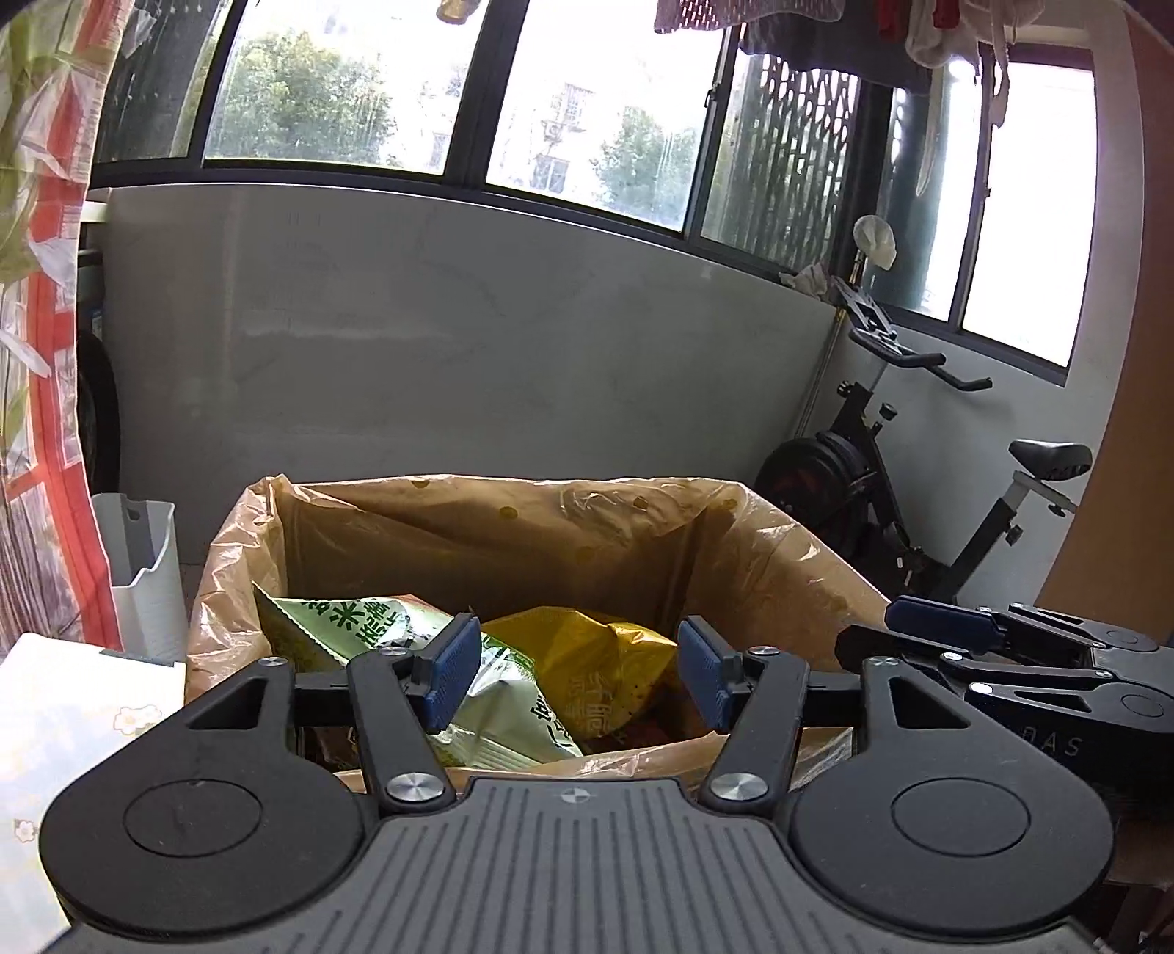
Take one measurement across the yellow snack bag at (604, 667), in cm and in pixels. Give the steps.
Actual size: about 7.4 cm
Opposite edges: (554, 607), (640, 710)
Apparent size = sqrt((640 - 554)^2 + (710 - 607)^2) = 134 px
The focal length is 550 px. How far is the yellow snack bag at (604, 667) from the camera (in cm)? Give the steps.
Depth = focal length * actual size / apparent size = 550 * 7.4 / 134 = 30.4 cm
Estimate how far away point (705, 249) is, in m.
1.589
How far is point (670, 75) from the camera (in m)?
1.324
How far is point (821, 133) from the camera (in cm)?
167.5
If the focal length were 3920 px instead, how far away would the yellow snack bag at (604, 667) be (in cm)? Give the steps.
Depth = focal length * actual size / apparent size = 3920 * 7.4 / 134 = 216.5 cm
